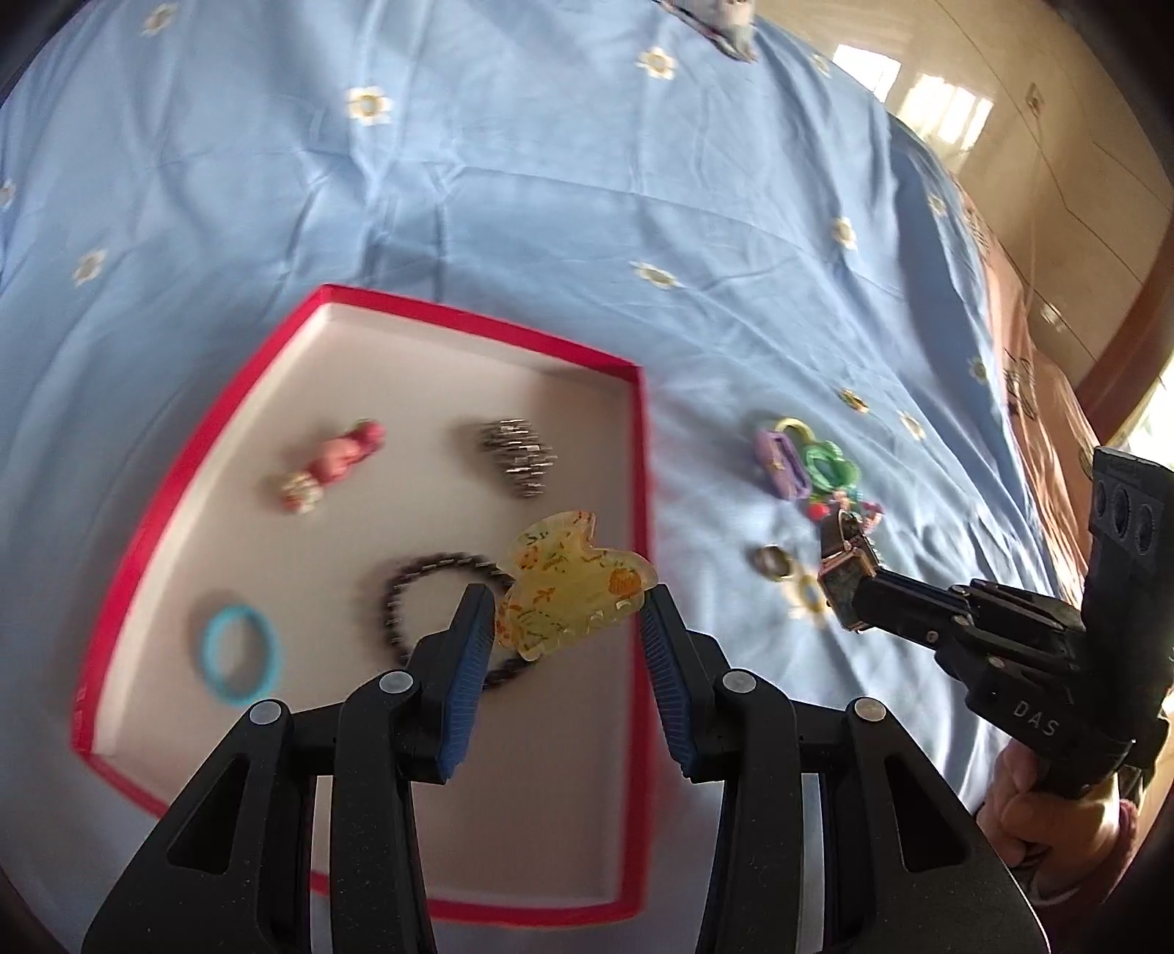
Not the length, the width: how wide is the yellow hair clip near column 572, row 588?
3.6 cm.
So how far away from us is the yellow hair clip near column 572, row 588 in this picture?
11.0 cm.
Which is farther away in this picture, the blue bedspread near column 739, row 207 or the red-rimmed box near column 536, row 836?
The blue bedspread.
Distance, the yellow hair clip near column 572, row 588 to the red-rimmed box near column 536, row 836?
10.6 cm.
